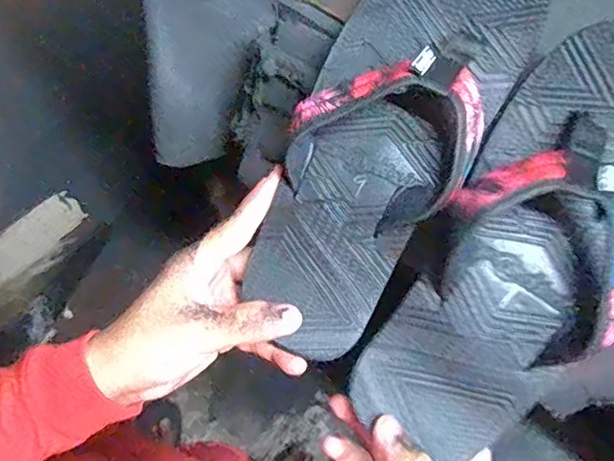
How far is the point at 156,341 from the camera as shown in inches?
12.73

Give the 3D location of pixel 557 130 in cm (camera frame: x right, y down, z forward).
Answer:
(14.4, -5.9, 32.8)

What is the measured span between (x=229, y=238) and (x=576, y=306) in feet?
0.657

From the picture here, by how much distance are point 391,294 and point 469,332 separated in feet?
0.158

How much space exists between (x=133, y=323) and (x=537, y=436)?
0.680 meters

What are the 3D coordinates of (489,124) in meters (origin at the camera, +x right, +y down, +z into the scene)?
(0.110, -0.065, 0.341)

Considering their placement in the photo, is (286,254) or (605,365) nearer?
(286,254)

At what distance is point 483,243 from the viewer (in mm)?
323

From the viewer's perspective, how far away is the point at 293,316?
13.29 inches

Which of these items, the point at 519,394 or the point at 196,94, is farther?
the point at 196,94

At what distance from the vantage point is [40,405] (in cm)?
34.4

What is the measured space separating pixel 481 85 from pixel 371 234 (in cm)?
11.4

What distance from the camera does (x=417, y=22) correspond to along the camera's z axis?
344 millimetres

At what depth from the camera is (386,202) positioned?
1.114ft

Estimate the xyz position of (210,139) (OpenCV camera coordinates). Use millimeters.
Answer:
(-93, -87, 520)

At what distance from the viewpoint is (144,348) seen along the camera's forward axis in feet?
1.065

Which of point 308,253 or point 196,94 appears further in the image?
point 196,94

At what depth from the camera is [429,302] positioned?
0.333m

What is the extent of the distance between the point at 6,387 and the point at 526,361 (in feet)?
1.014

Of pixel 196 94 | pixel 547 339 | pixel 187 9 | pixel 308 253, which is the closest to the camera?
pixel 547 339

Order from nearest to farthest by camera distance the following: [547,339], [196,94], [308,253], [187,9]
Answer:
[547,339] → [308,253] → [187,9] → [196,94]

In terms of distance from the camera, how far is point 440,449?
1.112 ft

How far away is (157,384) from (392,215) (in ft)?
0.585
